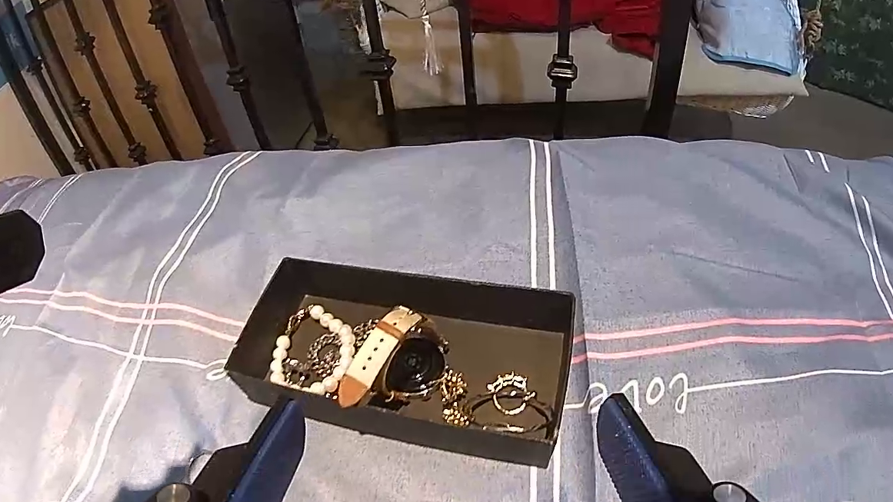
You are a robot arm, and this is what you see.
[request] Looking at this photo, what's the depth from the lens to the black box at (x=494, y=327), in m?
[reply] 0.307 m
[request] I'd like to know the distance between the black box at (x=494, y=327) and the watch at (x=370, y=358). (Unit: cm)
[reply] 9.7 cm
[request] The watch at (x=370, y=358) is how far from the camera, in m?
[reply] 0.241 m
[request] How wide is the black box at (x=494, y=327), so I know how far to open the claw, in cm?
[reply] 10.1 cm
